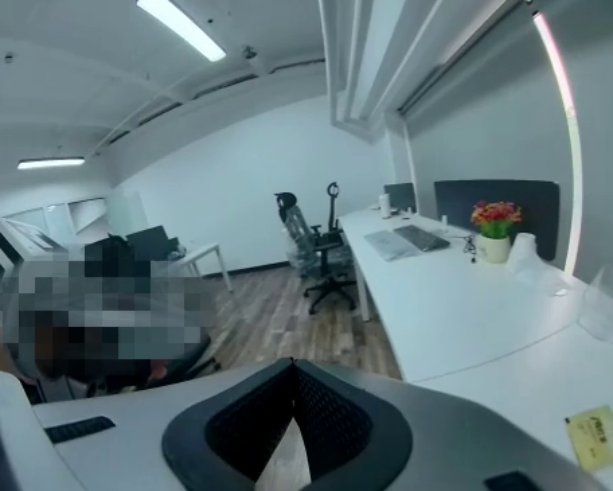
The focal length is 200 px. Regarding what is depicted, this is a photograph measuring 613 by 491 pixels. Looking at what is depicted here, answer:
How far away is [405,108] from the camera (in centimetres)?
180.2

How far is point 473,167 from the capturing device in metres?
1.079

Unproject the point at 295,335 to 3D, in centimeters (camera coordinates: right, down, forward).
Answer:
(-9.1, 75.0, 159.7)

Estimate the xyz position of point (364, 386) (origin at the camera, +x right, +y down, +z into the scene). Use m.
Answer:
(0.024, 0.056, 0.070)

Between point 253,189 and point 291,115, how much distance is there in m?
1.265

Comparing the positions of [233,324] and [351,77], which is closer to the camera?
[351,77]

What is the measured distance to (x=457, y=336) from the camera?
0.332 meters

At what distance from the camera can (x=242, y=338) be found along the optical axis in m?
1.678

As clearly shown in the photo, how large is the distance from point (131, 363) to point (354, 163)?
3166mm

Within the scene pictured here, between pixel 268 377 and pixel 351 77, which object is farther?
pixel 351 77

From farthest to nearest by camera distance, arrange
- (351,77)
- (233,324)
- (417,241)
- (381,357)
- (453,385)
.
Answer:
(233,324) → (351,77) → (381,357) → (417,241) → (453,385)

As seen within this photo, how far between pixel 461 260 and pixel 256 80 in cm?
361.5

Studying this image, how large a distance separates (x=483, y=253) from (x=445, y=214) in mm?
536

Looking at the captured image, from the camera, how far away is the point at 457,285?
0.497 m

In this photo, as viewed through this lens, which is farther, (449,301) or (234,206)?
(234,206)

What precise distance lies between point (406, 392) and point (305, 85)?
141.71 inches

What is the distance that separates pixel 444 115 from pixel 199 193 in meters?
3.443

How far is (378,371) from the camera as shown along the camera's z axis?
3.499ft

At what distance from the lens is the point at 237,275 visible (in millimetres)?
3567

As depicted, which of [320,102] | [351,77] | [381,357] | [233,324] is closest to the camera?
[381,357]

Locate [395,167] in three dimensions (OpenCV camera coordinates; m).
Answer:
(0.985, -0.866, 2.112)

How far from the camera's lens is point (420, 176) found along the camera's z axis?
76.53 inches

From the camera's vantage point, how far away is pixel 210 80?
2.711 m
